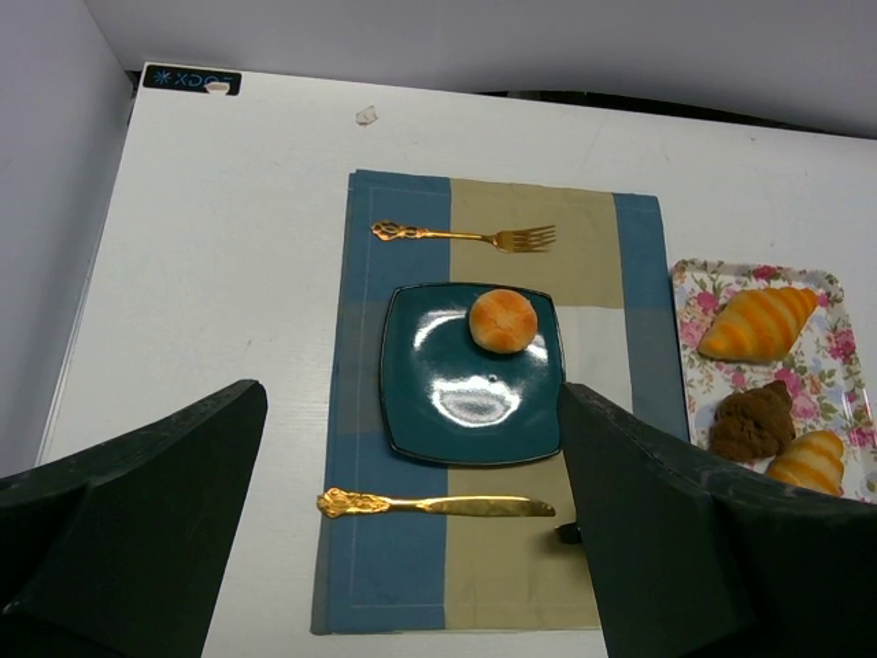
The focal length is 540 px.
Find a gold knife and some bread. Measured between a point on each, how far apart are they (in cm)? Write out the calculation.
Gold knife: pixel (336, 503), depth ≈ 49.8 cm
Bread: pixel (503, 322), depth ≈ 52.6 cm
Offset in the image plane ≈ 23.1 cm
Depth offset = 52.6 − 49.8 = 2.8 cm
Straight-line distance = √(offset in the image plane² + depth offset²) = √(23.1² + 2.8²) = 23.3 cm
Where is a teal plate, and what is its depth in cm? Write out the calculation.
Position in the image: (461, 403)
Edge pixels: (380, 374), (562, 374)
Apparent size = 562 − 380 = 182 px
True size ≈ 18.3 cm
Distance from the camera = focal length × true size / apparent size = 540 × 18.3 / 182 = 54.3 cm
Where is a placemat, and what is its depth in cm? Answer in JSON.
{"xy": [393, 572], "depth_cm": 48.5}
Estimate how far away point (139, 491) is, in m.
0.09
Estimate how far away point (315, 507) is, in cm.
49.7
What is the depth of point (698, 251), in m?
0.63
